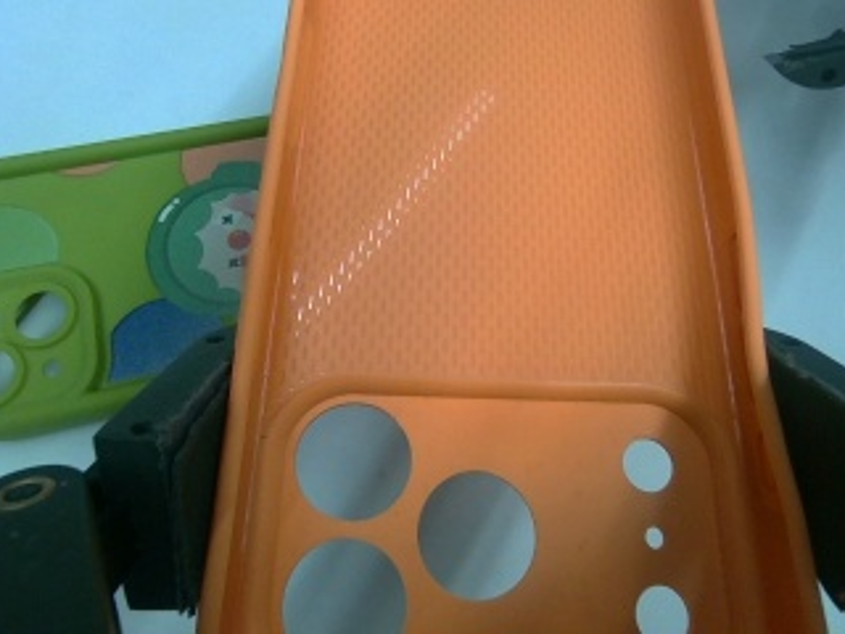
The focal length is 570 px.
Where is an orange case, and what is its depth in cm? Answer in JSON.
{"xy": [505, 294], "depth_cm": 8.5}
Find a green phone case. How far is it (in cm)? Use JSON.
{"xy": [88, 239], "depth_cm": 15.0}
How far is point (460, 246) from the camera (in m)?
0.088
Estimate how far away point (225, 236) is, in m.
0.153
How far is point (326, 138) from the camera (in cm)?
9.2
